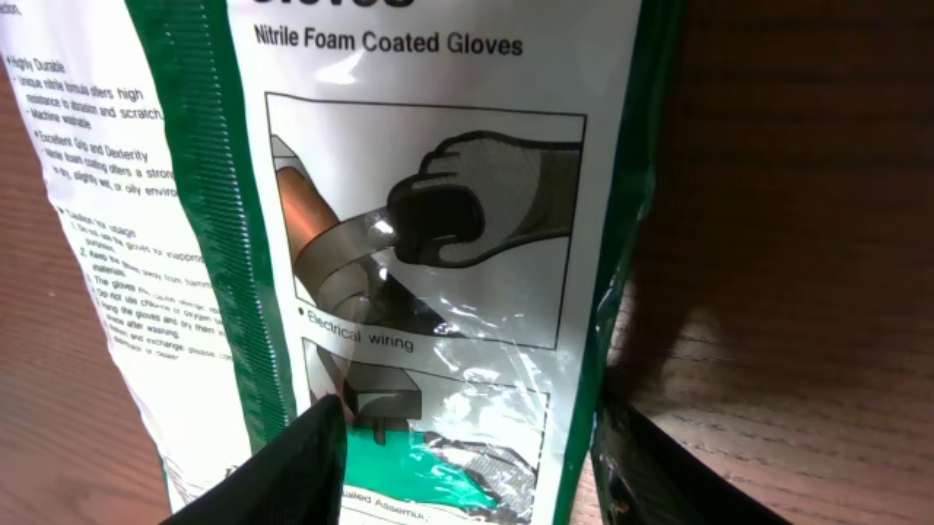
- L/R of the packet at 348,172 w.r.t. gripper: Left
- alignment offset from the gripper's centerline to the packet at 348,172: Left: 1.9 cm; up: 5.2 cm
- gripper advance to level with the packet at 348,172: 0.5 cm
